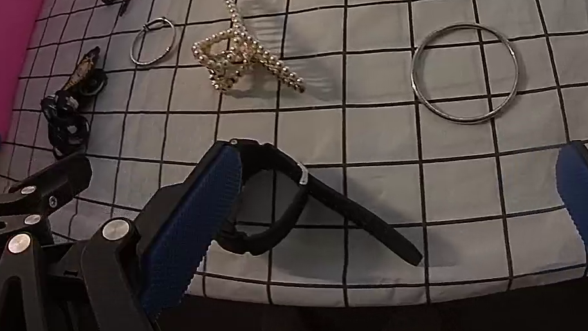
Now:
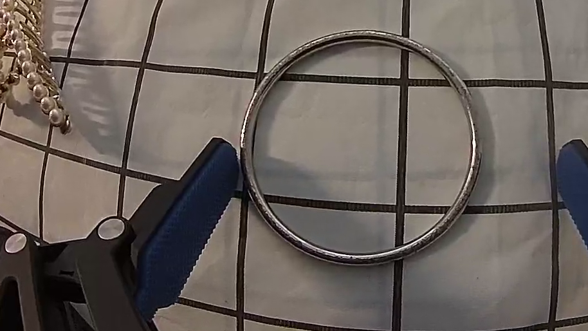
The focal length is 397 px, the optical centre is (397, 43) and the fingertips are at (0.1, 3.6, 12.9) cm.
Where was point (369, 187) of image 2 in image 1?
[474, 88]
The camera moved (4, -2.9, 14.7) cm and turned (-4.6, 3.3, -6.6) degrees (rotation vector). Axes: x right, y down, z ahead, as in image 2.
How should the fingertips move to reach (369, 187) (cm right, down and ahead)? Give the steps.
Match in image 1: (474, 88)
Lens distortion: small
Without the rotation = (474, 88) rotated by (4.6, -3.3, 6.6) degrees = (446, 63)
Shift in y = 63 − 187 = -124 px
Pixels from centre = 63 − 43 = 20 px
Depth = (focal length × move down − pixels from centre × move ahead) ÷ shift = (397 × (-2.9) − 20 × 14.7) ÷ (-124) = (-1151.3 − 294) ÷ (-124) = -1445.3 ÷ (-124) = 11.7 cm
Right of the camera ≈ -0.9 cm
Down from the camera ≈ 4.4 cm
Offset = (right, down, depth) − fingertips = (-0.9, 4.4, 11.7) − (0.1, 3.6, 12.9) = (-1.0, 0.8, -1.2) cm
Between the fingers? yes
